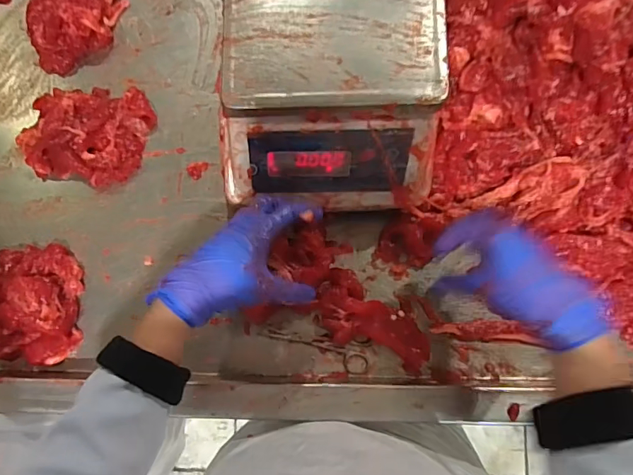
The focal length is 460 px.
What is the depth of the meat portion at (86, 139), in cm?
57.7
